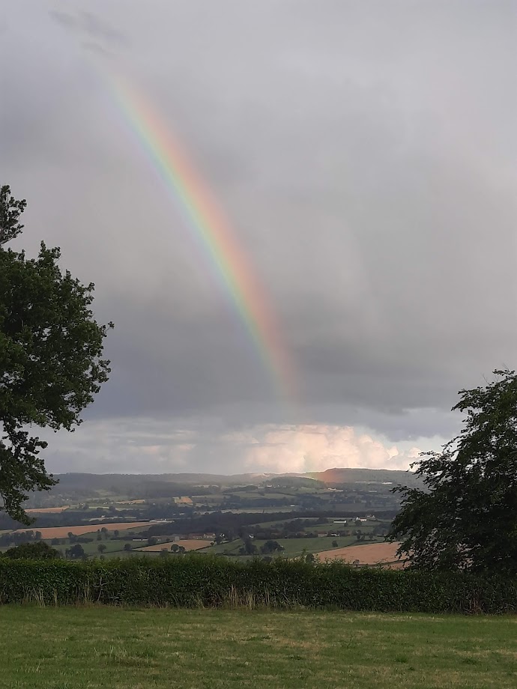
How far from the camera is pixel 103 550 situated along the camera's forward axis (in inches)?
2516

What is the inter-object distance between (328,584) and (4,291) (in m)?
19.3

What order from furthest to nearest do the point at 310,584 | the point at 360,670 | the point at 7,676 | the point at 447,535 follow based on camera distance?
the point at 447,535 > the point at 310,584 > the point at 360,670 > the point at 7,676

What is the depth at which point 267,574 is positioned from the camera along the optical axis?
24141mm

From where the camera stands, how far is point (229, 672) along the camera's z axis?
11516 millimetres

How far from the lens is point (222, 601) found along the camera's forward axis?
2355 cm

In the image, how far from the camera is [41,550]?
83.5 ft

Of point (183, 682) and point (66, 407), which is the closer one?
point (183, 682)

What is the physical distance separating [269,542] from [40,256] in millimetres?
39849

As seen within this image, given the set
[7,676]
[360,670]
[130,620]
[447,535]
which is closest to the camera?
[7,676]

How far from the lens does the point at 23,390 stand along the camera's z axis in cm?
2814

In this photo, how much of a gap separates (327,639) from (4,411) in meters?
18.7

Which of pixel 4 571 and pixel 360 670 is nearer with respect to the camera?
pixel 360 670

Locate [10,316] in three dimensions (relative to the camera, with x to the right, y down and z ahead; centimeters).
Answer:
(-1172, -133, 2784)

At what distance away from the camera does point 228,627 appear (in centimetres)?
1825

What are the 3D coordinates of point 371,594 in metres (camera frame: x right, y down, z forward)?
(4.66, 10.33, 24.41)

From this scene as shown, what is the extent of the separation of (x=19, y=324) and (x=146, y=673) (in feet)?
68.5

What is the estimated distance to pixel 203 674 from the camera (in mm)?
11234

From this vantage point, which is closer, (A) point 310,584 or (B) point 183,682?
(B) point 183,682

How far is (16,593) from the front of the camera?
22219 mm

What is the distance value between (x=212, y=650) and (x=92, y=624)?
5.91m

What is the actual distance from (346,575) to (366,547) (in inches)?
1106

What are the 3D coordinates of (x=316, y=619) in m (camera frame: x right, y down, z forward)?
(2.04, 9.66, 20.72)
